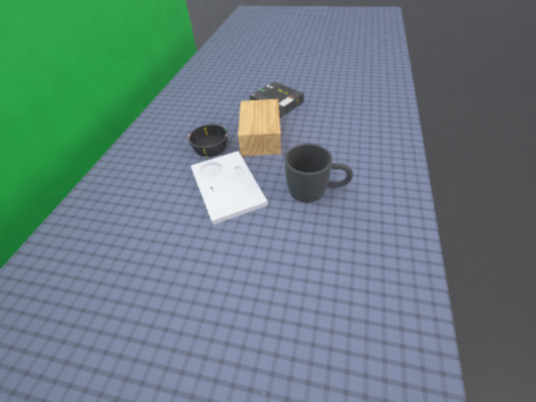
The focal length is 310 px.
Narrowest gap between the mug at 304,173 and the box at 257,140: 6.9 cm
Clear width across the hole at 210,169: 4.2 cm
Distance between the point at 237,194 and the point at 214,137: 17.9 cm
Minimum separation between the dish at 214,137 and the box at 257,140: 2.5 cm
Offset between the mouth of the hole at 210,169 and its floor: 0.8 cm
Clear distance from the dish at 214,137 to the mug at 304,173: 15.1 cm
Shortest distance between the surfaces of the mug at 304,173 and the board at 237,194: 4.1 cm
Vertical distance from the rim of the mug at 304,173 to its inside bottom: 6.6 cm
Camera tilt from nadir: 42 degrees
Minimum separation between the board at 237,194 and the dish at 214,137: 1.6 cm
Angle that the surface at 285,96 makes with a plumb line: 89 degrees
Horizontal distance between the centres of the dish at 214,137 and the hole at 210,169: 8.1 cm
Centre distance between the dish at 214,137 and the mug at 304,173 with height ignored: 22.5 cm
